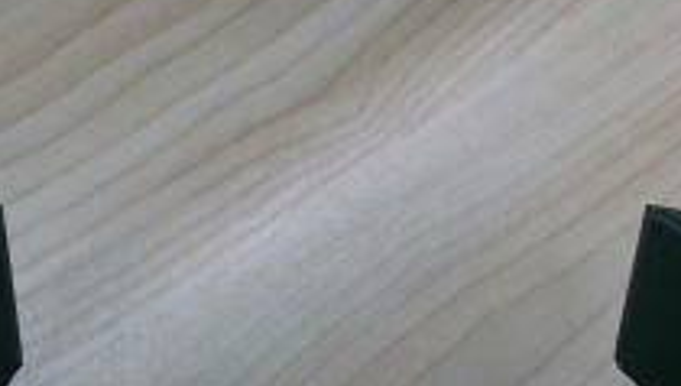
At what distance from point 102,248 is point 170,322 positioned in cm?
2.3

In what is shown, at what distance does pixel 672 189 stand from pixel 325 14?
0.089 metres

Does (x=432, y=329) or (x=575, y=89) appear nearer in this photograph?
(x=432, y=329)

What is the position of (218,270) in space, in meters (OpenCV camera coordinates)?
(-0.024, 0.015, 0.136)

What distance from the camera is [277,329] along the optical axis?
13.0cm

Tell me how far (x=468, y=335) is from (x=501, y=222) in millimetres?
26

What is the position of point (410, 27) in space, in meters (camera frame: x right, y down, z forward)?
(0.016, -0.040, 0.177)

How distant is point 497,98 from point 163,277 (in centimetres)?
8.4

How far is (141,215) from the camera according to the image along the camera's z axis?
14.4 centimetres

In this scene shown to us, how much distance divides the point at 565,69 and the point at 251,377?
0.333ft

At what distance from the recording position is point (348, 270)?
0.137 meters

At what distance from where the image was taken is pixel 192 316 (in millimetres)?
131

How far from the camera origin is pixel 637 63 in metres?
0.172

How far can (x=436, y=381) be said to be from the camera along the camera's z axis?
0.126 metres

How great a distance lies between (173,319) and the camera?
0.426ft

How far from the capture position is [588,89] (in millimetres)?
166

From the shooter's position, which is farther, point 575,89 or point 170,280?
point 575,89

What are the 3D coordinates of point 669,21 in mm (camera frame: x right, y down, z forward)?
(78, -41, 180)

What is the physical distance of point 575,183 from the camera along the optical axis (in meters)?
0.152
